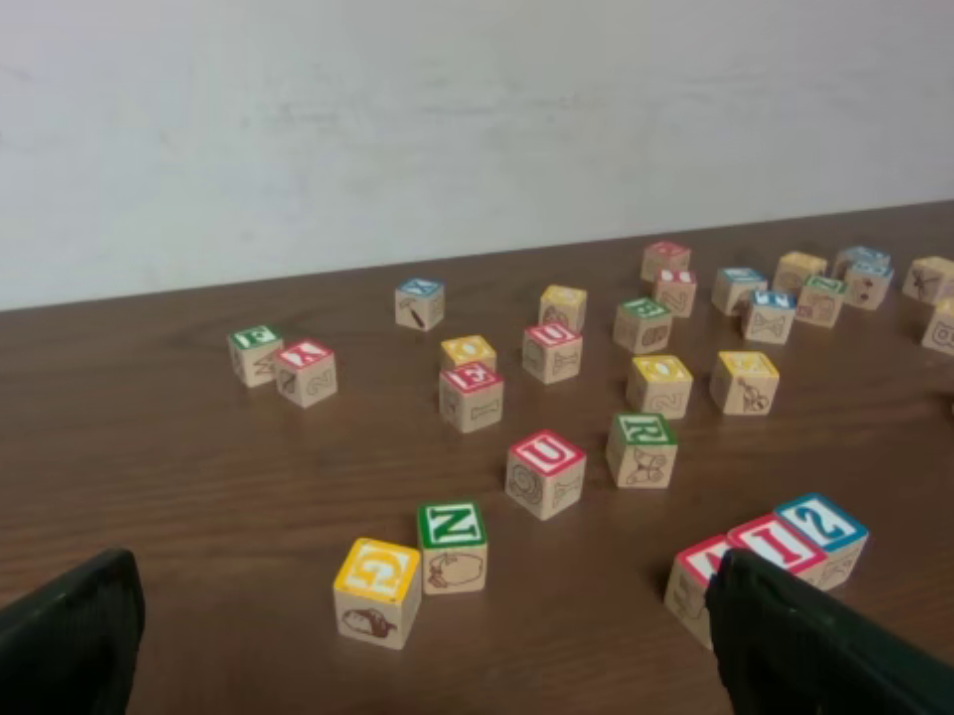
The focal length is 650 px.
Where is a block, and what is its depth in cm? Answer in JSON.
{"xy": [378, 592], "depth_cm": 26.1}
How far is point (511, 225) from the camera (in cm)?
65.0
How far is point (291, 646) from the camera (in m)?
0.27
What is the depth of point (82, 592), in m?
0.08
